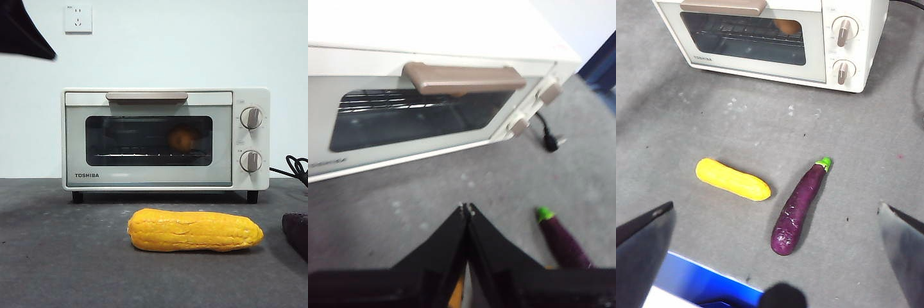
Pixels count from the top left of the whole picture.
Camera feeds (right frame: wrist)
Could you estimate how far the potato at pixel (786, 26) is from the camera in millimeters? Digits only. 434
Say whether the arm needs to shift left or right to align with the oven at pixel (863, 26). right
L/R offset to the potato at pixel (786, 26) from the tips in millimeters? Digits only. Count right as positive. +15
